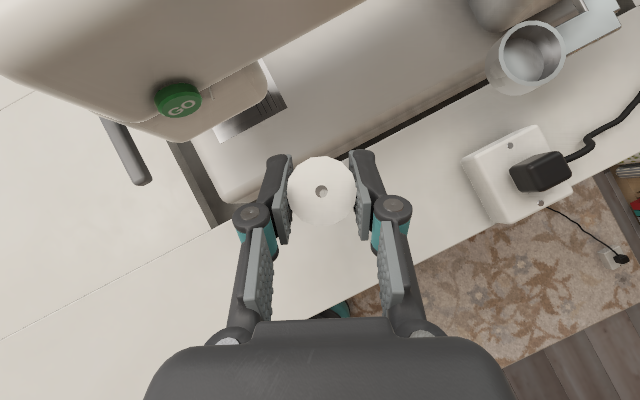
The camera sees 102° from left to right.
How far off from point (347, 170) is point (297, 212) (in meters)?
0.030

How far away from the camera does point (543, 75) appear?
0.602ft

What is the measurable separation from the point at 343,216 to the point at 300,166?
3.1 cm

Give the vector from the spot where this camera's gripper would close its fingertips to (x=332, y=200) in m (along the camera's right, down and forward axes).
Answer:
(0.005, 0.008, -0.016)

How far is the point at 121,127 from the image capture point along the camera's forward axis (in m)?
0.166

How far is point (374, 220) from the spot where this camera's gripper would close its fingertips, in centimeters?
4.1

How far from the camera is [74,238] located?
0.913 feet

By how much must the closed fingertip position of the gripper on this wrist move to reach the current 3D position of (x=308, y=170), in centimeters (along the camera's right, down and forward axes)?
(-0.6, -0.6, -1.6)

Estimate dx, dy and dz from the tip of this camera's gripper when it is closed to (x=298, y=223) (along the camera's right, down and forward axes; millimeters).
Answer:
(-23, 32, 133)

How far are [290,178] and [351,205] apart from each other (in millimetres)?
31

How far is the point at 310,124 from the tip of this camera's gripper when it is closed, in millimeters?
150

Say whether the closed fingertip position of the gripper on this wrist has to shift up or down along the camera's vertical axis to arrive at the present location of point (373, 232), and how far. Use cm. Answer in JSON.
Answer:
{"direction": "down", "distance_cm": 2.1}

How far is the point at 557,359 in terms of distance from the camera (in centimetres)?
99.8

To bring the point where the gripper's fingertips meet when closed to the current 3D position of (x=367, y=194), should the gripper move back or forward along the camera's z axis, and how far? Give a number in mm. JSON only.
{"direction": "back", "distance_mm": 27}

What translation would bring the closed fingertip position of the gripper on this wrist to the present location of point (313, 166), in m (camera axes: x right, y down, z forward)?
(-0.004, -0.008, -0.016)

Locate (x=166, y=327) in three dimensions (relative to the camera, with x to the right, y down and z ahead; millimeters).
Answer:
(-163, 135, 275)

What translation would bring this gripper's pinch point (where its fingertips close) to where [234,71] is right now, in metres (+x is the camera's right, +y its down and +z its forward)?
(-0.047, -0.062, 0.004)

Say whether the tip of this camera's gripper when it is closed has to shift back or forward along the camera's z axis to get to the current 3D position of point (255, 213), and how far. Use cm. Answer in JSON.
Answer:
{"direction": "back", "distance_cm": 3.4}

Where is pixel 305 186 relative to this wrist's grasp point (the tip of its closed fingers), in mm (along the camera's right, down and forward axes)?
(-8, 1, -15)

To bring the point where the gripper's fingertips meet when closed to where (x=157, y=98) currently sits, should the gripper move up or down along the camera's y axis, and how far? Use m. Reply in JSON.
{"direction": "up", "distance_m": 0.041}
